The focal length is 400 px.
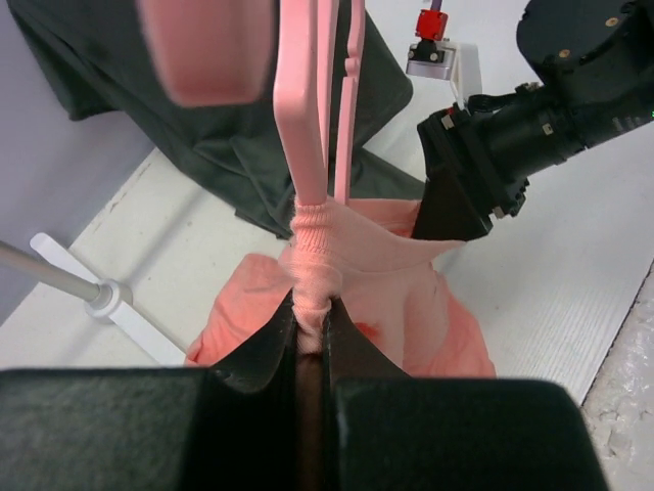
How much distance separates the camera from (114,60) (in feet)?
1.664

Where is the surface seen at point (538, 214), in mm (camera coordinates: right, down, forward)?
(251, -42, 486)

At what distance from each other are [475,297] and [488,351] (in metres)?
0.063

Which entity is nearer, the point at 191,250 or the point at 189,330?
the point at 189,330

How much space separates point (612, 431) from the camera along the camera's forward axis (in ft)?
1.259

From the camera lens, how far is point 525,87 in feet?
0.897

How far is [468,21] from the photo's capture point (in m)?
0.627

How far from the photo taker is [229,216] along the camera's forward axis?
585 millimetres

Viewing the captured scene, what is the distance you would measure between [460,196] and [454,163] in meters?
0.024

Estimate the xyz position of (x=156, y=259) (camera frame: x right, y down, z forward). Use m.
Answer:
(-0.261, 0.016, 0.585)

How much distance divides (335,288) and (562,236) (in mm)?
446

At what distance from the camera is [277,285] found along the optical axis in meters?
0.505

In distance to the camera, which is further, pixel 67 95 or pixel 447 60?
pixel 67 95

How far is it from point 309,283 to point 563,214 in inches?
18.45

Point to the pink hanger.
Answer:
(308, 134)

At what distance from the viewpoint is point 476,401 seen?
0.032 meters

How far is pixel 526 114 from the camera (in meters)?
0.267

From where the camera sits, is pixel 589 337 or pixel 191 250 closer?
pixel 589 337
